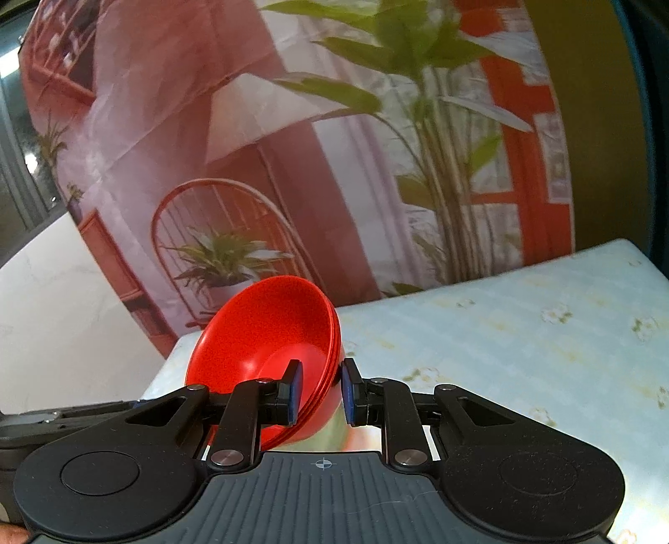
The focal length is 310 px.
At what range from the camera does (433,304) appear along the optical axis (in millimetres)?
458

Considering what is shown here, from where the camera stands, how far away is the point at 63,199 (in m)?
0.718

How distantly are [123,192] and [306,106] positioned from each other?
1.684 ft

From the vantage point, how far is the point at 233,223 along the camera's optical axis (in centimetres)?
60.1

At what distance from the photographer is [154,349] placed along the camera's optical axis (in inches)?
42.91

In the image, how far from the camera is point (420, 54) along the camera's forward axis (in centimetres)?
33.4

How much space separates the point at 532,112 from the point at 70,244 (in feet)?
4.305

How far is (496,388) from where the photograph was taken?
28.6 cm

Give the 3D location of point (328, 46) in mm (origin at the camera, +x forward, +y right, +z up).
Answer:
(360, 6, 367)

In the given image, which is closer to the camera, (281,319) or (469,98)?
(281,319)

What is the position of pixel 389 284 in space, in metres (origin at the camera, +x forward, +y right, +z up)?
(0.587, 0.124, 0.016)

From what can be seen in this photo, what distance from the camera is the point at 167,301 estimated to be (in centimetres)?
82.0

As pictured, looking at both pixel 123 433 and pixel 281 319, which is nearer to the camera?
pixel 123 433

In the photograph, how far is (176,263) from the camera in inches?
28.23

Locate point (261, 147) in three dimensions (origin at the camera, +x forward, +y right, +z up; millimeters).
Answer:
(491, -108, 250)

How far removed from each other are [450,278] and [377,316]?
0.542ft

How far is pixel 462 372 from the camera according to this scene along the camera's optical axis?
326 millimetres

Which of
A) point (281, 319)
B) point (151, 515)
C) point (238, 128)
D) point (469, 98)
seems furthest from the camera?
point (238, 128)

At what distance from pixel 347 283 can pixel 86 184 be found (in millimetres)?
766

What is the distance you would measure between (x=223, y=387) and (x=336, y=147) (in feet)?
1.330

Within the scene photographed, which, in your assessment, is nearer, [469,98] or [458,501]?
[458,501]

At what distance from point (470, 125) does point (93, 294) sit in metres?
1.219

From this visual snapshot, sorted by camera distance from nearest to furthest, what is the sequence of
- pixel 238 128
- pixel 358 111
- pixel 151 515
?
pixel 151 515, pixel 358 111, pixel 238 128
